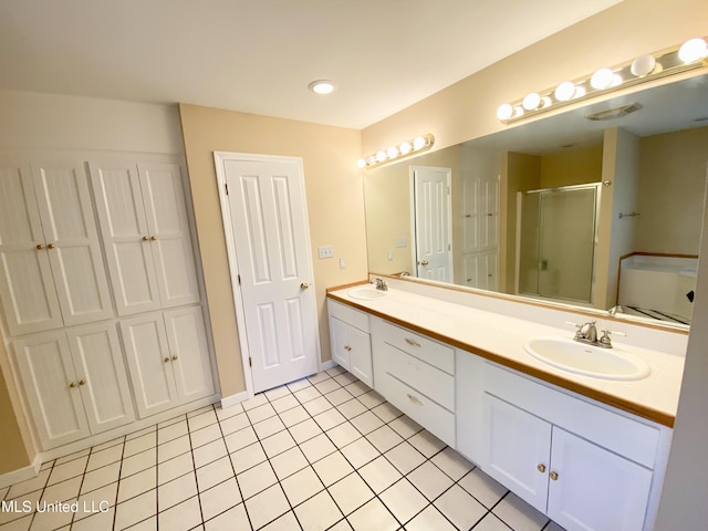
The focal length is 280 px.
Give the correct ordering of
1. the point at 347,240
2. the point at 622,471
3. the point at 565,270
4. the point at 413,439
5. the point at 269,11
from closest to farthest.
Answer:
the point at 622,471, the point at 269,11, the point at 565,270, the point at 413,439, the point at 347,240

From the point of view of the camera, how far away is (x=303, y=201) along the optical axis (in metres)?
2.48

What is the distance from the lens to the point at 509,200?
1.75m

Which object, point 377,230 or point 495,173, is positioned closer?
point 495,173

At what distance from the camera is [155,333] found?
83.1 inches

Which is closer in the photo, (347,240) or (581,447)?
(581,447)

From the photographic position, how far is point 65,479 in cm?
172

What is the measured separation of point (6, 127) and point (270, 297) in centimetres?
186

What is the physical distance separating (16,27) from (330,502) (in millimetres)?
2548

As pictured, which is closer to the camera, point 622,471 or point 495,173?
point 622,471

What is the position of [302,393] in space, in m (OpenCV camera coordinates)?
(-0.45, 1.11, 2.45)

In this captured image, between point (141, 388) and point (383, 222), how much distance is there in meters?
2.38

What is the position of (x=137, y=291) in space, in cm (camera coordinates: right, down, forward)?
(-156, 19, 203)

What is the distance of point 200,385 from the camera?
2314 millimetres

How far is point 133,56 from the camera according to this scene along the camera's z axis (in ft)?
4.60

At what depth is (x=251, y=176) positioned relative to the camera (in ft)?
7.35

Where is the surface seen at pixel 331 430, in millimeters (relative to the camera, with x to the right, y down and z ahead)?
(-159, 1156, 1969)

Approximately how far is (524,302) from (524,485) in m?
0.91

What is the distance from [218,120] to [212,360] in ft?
6.16

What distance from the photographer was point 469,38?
1414 mm

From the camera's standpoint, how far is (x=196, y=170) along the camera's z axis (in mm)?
2041

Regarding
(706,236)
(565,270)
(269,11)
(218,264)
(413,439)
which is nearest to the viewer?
(706,236)

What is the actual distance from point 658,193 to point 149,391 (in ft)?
10.7
